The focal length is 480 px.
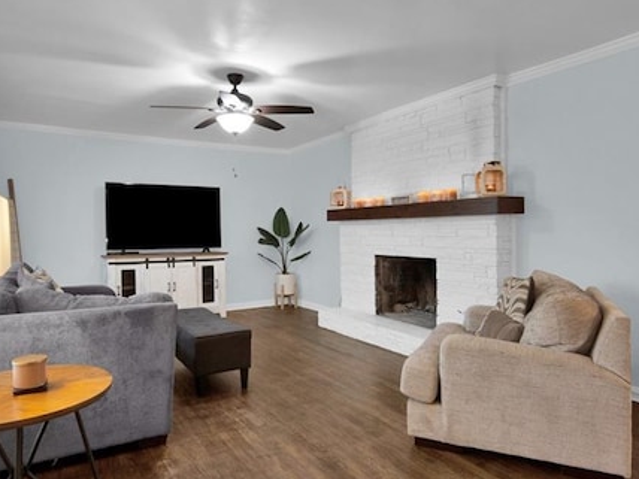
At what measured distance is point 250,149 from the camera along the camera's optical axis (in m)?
6.84

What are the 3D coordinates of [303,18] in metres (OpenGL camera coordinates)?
(-0.10, 1.30, -2.77)

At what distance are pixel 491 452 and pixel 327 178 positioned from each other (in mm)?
4364

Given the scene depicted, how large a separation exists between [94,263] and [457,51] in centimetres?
474

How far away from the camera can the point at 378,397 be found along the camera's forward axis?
11.0ft

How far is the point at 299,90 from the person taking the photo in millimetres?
4165

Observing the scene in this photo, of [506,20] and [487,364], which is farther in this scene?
[506,20]

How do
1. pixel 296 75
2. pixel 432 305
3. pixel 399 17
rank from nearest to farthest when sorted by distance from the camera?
pixel 399 17
pixel 296 75
pixel 432 305

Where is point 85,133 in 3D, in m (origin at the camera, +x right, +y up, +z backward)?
(-2.85, 1.29, -5.69)

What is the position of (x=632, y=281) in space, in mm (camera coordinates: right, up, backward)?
(2107, -280, -3287)

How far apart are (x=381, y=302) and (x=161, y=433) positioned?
3.10m

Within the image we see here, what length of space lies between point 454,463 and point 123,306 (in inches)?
73.3

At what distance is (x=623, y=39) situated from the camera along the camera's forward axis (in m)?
3.20

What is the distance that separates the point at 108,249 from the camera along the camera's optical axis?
5.79 metres

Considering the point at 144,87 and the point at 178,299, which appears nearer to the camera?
the point at 144,87

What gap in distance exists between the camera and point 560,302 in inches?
93.0

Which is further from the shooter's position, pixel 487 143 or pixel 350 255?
pixel 350 255

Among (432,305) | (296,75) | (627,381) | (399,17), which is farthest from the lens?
(432,305)

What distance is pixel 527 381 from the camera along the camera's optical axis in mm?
2323

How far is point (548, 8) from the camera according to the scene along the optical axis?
108 inches

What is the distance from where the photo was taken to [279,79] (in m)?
3.85

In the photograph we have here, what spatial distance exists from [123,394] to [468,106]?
3519mm

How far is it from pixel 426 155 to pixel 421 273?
4.62ft
